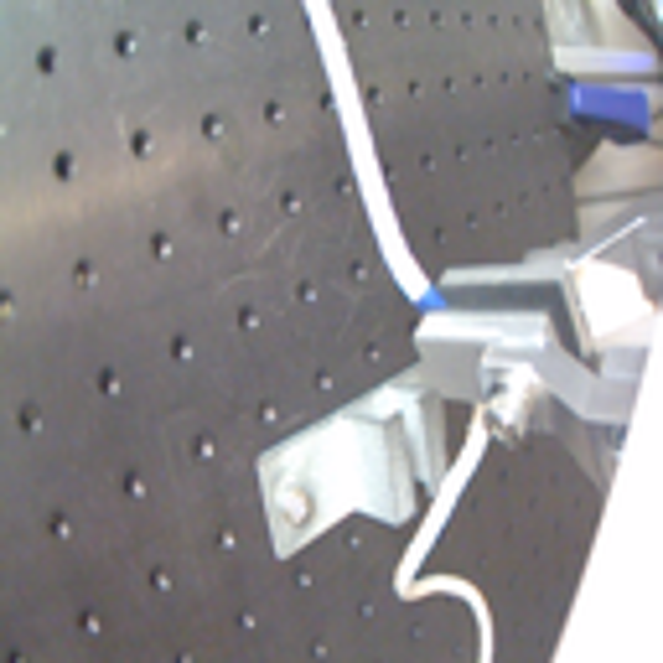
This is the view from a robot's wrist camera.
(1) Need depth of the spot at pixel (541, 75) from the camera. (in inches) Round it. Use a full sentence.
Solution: Measured from the camera, the spot at pixel (541, 75) is 12 inches away.
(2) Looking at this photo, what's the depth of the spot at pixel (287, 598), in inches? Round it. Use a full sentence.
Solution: The spot at pixel (287, 598) lies at roughly 8 inches from the camera.
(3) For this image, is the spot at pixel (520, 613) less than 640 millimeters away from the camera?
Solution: yes
